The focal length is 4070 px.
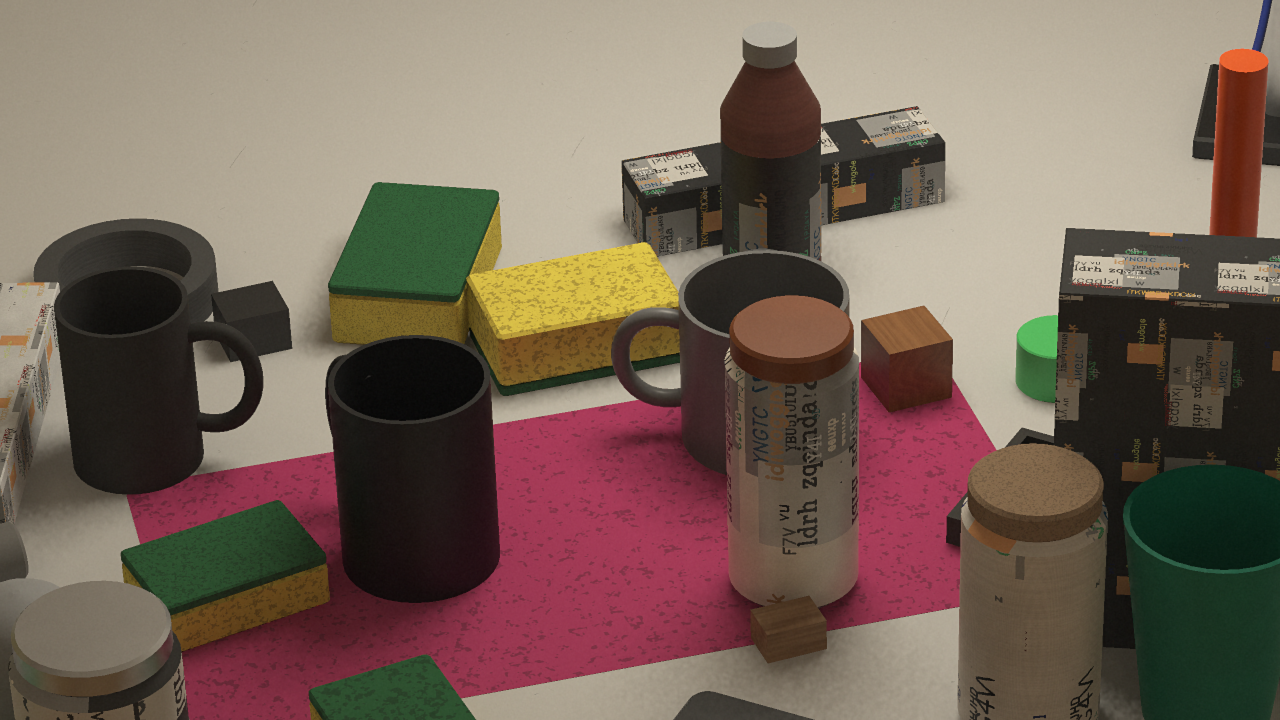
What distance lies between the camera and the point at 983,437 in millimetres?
2174

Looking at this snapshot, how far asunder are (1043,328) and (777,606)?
0.28 m

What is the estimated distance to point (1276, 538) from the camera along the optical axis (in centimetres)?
194.1

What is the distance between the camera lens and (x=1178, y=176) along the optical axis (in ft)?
7.87

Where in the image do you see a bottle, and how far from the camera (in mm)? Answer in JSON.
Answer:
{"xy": [771, 149], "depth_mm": 2242}

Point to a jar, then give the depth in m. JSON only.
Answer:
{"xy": [792, 451], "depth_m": 1.986}

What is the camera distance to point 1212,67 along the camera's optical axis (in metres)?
2.48

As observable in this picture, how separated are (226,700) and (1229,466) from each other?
502 millimetres

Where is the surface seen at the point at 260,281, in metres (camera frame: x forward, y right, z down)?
(2.326, -0.217, -0.045)

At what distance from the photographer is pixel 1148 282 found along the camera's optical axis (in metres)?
1.91

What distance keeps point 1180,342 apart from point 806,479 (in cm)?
20.3

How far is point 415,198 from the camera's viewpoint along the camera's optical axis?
232.4 centimetres

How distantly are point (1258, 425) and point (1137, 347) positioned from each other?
71 mm

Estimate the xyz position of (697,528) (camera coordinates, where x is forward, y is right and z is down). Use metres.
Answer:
(2.110, 0.030, 0.087)

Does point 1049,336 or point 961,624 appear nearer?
point 961,624

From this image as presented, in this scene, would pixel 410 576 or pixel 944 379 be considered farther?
pixel 944 379

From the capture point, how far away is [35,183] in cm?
242.6

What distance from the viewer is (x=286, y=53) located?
2.55 m

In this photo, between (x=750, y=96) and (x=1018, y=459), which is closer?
(x=1018, y=459)
